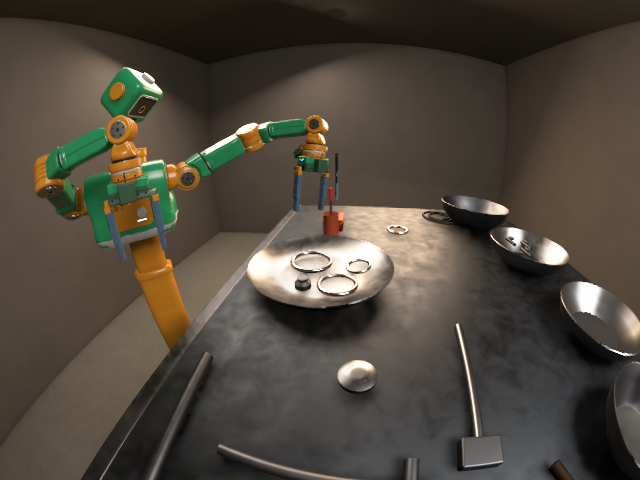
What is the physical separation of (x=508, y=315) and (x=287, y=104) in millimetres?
3034

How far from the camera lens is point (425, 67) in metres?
2.25

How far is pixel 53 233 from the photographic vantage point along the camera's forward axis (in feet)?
3.19

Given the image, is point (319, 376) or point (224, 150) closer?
point (319, 376)

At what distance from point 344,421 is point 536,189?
2.96 meters

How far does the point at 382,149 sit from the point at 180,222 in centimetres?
258.9

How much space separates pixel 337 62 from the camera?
2.40m

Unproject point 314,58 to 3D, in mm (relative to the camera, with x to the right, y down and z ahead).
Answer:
(-68, -2233, 2414)

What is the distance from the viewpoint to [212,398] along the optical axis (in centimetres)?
37.3

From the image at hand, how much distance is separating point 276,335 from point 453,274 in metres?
0.64

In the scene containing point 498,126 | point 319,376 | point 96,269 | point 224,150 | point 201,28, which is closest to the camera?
point 319,376

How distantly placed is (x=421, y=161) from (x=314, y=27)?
6.613 ft

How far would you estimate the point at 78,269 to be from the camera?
1206 millimetres

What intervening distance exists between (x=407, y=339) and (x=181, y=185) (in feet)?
2.33

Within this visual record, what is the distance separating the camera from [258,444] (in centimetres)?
29.5

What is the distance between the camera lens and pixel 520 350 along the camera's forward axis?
41.6 centimetres

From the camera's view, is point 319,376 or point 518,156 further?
point 518,156

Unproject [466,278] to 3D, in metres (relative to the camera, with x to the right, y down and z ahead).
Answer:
(0.522, 0.137, 0.751)

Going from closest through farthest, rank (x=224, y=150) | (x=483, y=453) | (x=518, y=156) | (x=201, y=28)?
(x=483, y=453) → (x=224, y=150) → (x=201, y=28) → (x=518, y=156)

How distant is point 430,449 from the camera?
26.5 centimetres

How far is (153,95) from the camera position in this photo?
0.46 metres

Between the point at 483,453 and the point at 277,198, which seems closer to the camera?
the point at 483,453

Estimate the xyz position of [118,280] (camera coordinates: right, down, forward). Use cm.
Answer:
(-181.1, 36.4, 163.8)
